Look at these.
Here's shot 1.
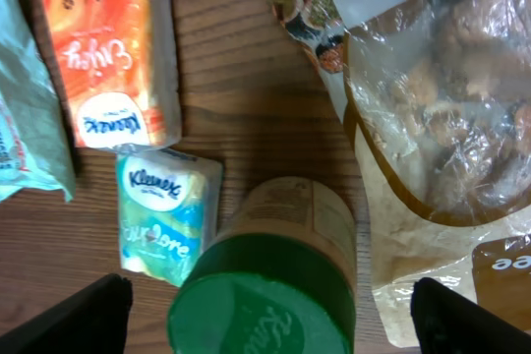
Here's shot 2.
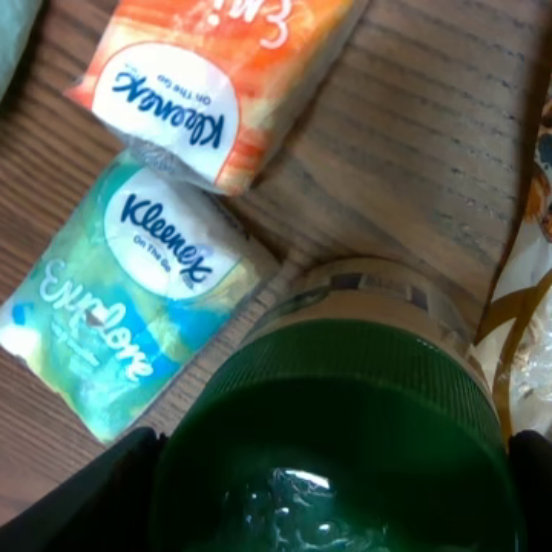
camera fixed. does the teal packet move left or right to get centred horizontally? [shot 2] right
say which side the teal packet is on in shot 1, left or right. left
